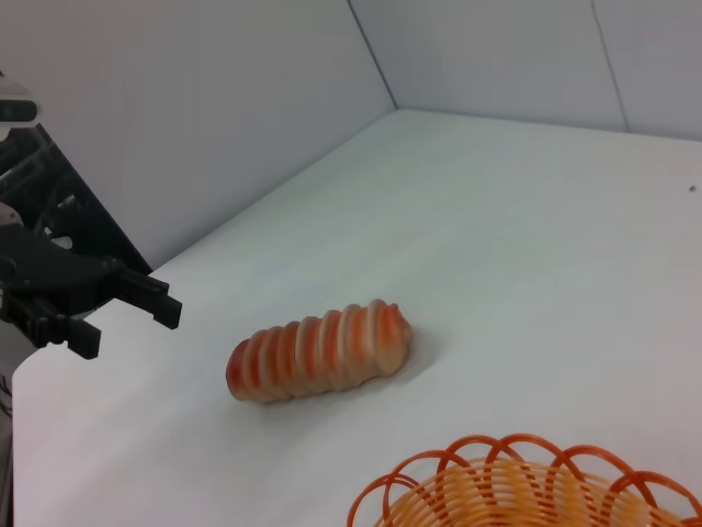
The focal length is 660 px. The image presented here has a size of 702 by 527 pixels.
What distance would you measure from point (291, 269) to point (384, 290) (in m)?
0.166

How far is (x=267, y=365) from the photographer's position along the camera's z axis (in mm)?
517

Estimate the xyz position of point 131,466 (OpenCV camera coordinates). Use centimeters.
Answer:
(-19.6, 17.3, 57.8)

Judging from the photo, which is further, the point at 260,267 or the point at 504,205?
the point at 260,267

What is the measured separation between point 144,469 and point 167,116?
487mm

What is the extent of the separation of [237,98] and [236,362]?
0.489 metres

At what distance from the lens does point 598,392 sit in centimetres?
40.5

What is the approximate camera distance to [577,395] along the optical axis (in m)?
0.410

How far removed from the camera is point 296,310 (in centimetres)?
66.4

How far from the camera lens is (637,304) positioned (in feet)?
1.469

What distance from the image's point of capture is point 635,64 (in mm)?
575

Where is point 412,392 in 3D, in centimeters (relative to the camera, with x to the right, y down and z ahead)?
(4.0, 9.3, 48.4)

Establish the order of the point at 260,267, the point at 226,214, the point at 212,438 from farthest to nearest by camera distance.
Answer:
the point at 226,214, the point at 260,267, the point at 212,438

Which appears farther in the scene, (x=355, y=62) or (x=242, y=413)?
(x=355, y=62)

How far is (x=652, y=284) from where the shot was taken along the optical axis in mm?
457

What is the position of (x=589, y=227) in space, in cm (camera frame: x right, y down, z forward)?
(18.8, -3.0, 54.5)

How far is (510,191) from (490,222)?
5.1 cm

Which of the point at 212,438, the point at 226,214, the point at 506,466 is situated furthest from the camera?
the point at 226,214

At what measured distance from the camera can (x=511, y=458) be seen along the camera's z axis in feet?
1.247

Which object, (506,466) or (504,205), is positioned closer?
(506,466)

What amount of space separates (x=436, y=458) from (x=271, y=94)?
25.48 inches

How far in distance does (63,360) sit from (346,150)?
47.8 centimetres

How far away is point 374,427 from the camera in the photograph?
1.553 feet
